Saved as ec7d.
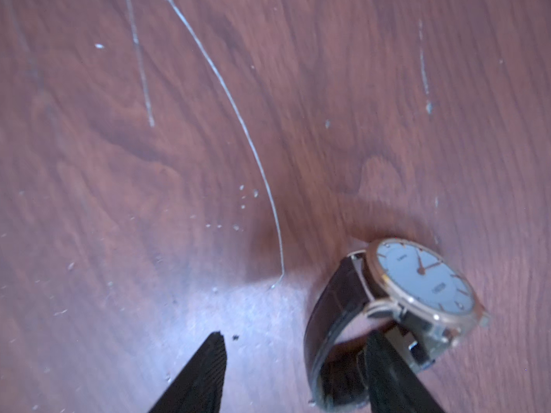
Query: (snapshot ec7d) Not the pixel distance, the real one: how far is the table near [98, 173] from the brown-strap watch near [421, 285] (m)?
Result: 0.127
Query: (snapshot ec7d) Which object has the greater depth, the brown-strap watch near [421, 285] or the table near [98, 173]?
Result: table
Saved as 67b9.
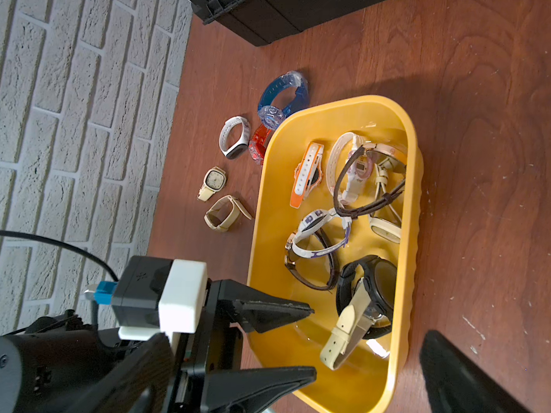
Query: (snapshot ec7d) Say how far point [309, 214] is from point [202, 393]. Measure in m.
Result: 0.064
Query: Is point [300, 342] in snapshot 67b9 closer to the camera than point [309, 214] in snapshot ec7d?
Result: No.
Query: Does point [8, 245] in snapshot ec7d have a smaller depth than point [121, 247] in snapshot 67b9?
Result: Yes.
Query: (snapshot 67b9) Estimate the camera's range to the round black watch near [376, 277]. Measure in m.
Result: 0.213
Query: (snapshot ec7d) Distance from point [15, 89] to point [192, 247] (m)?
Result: 0.084
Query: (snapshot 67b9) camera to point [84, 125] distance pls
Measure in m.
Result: 0.628
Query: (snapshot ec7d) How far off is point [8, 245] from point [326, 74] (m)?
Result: 0.147
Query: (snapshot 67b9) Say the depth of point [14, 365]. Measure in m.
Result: 0.169
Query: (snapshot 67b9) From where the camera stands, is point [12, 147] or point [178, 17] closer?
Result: point [12, 147]
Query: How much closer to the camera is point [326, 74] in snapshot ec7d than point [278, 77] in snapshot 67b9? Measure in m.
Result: 0.272
